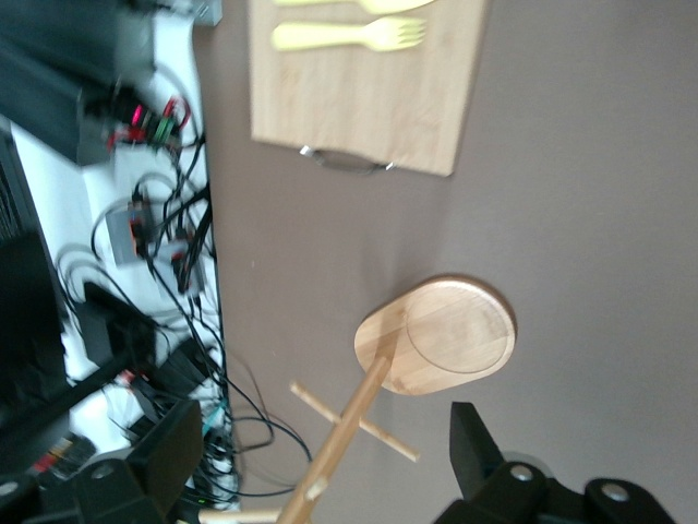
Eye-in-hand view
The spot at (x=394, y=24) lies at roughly 38.5 centimeters from the camera.
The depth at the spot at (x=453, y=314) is 49.9 centimeters.
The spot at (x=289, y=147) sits 50.7 centimeters from the camera.
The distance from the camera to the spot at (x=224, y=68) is 49.5 centimeters.
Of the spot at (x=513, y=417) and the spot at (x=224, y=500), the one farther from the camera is the spot at (x=224, y=500).
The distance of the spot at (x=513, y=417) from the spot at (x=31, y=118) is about 78.7 centimeters.
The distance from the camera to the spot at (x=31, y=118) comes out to 60.6 centimeters.
